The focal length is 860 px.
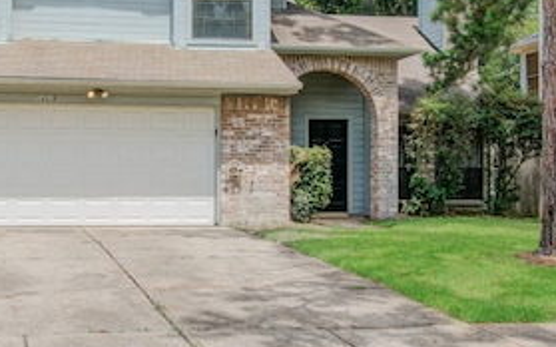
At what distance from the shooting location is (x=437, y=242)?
12.9 m

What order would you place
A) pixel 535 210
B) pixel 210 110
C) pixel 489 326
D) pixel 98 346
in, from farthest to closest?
pixel 535 210 → pixel 210 110 → pixel 489 326 → pixel 98 346

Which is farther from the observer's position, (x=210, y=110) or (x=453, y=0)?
(x=453, y=0)

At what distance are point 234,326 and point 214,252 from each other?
4747 mm

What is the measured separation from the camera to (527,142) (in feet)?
65.7

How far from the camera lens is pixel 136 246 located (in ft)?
41.0

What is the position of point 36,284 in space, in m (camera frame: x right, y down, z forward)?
(-2.62, 1.20, 9.13)

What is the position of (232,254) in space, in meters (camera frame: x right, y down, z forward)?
(-0.65, 1.12, 11.94)

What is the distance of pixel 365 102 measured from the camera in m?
19.0

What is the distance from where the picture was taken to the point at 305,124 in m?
19.3

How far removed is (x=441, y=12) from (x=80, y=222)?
1051cm

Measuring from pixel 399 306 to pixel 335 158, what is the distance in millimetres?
11169

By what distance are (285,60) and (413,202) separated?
173 inches

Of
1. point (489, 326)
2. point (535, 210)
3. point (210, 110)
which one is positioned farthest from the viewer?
point (535, 210)

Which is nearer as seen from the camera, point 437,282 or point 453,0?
point 437,282

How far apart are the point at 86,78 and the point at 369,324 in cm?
844

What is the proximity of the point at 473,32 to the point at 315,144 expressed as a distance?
454cm

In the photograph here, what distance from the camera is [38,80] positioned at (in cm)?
1412

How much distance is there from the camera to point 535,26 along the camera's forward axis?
2430 cm

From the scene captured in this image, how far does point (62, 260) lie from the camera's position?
10907 mm

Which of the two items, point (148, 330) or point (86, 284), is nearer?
point (148, 330)

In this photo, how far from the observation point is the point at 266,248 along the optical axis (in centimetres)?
1266

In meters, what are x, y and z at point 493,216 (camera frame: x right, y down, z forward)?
(4.69, 0.95, 19.60)
